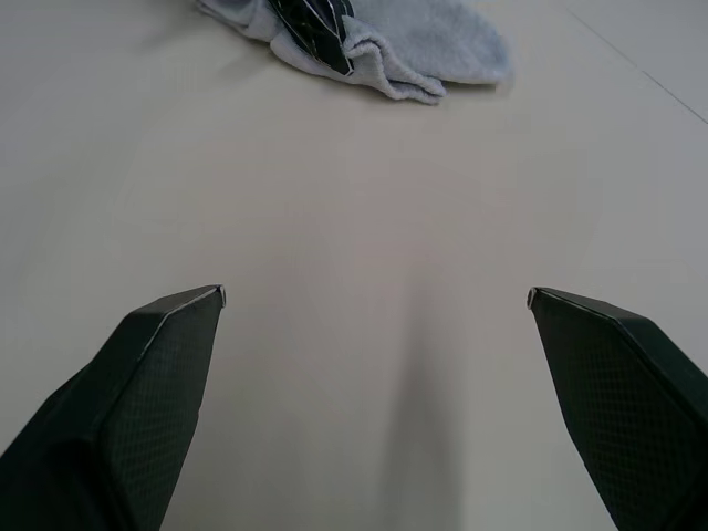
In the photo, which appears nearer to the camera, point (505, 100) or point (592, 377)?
point (592, 377)

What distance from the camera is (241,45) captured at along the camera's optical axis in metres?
0.231

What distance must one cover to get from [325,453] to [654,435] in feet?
0.261

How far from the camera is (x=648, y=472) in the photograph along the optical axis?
0.201 ft

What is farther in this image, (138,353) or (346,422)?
(346,422)

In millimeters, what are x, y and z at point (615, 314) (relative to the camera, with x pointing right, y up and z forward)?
(44, -9, 73)

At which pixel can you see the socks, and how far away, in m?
[444,51], 0.246 m

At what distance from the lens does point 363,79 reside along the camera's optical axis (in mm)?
222

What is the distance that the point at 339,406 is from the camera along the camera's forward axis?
12.5cm

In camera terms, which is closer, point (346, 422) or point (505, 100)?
point (346, 422)

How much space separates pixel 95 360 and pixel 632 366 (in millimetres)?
81

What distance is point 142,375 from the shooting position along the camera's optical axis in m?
0.062

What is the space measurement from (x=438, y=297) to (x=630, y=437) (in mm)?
89

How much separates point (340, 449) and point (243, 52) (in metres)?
0.203

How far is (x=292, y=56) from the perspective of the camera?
0.223 m

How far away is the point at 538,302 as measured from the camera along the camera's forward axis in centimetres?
9.9

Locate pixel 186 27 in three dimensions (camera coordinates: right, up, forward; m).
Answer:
(-0.092, 0.128, 0.234)

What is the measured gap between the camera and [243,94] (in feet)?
0.670
